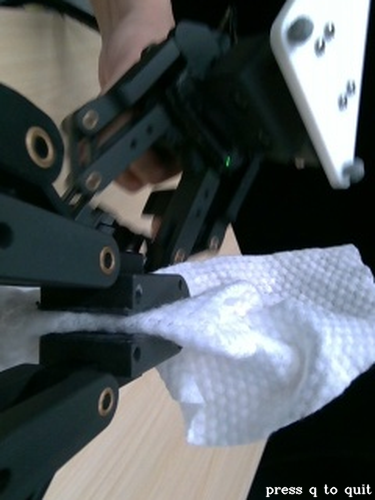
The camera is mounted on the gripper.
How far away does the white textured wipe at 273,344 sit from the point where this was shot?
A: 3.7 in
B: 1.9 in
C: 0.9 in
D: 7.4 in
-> A: 3.7 in
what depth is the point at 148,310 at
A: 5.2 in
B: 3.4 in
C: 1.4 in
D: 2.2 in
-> B: 3.4 in
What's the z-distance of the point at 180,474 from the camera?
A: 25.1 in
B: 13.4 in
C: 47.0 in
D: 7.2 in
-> B: 13.4 in
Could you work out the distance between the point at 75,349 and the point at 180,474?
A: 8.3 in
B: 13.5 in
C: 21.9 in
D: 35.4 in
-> B: 13.5 in
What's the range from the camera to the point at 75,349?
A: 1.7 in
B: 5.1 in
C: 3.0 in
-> C: 3.0 in
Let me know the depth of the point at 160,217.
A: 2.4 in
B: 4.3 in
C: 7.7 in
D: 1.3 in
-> C: 7.7 in
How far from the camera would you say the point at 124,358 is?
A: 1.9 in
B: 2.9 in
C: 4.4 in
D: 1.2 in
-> B: 2.9 in
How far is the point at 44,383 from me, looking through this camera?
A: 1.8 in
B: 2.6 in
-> B: 2.6 in
